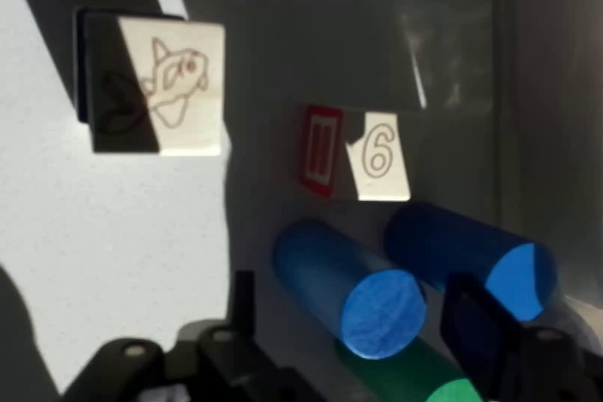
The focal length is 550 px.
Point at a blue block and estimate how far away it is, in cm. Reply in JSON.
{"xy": [363, 296], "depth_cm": 15.9}
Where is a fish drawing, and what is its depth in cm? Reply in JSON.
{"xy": [160, 94], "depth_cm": 12.4}
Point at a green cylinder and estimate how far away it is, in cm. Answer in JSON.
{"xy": [416, 380], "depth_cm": 18.7}
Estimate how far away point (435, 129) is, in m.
0.217
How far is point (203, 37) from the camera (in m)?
0.123
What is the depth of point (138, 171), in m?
0.187
